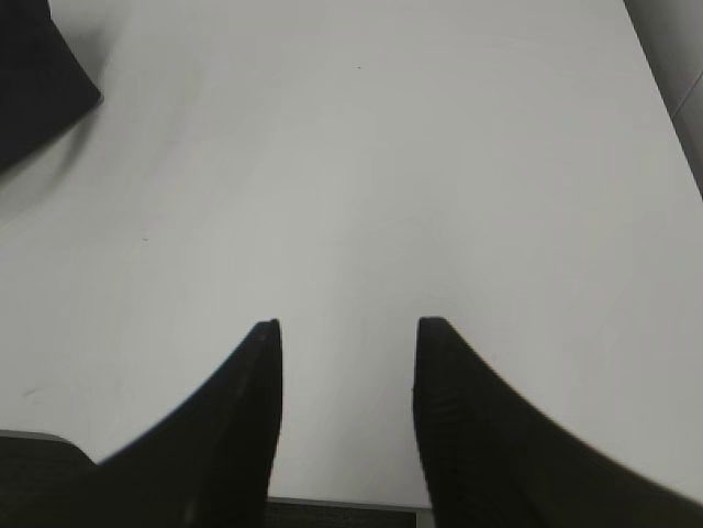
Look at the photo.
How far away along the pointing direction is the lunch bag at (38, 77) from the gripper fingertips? About 32.8 centimetres
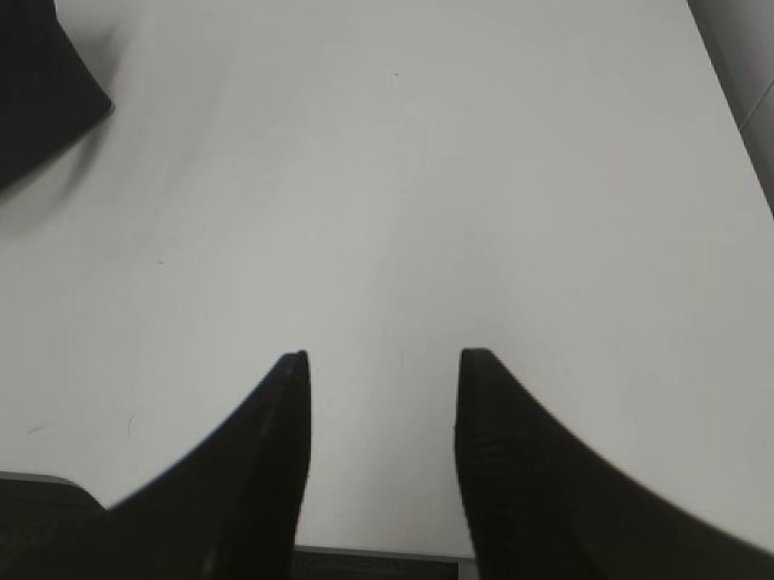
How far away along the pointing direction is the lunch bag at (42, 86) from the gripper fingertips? About 32.9 centimetres
